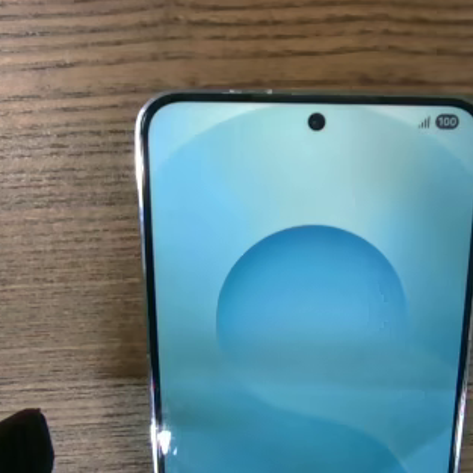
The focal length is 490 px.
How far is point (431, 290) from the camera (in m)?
0.104
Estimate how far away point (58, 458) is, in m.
0.117
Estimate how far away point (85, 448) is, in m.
0.117
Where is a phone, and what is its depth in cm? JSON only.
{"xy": [313, 192], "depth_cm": 9.9}
